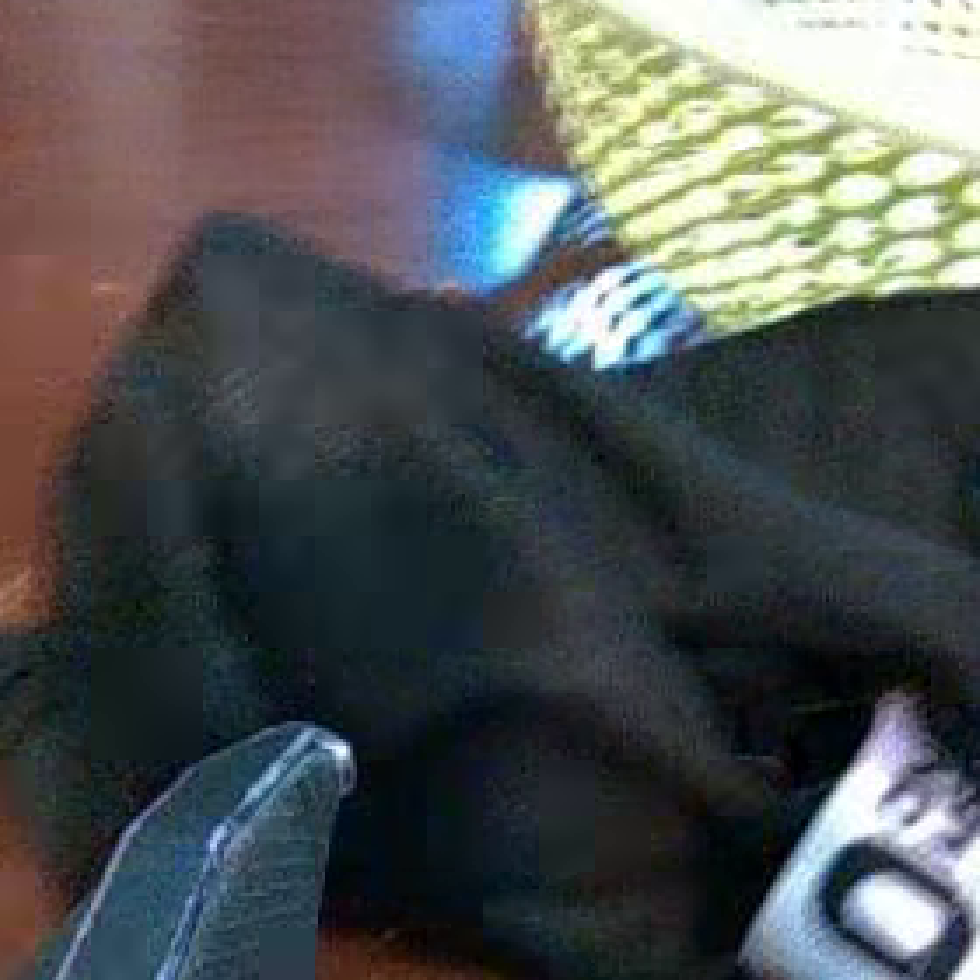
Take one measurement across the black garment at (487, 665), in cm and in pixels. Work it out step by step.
Actual size ≈ 7.6 cm
Endpoints: (447, 937), (535, 352)
Size in pixels = sqrt((535 - 447)^2 + (937 - 352)^2) = 592 px
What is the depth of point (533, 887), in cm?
17.6
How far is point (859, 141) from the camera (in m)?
0.21
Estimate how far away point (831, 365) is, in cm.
20.5
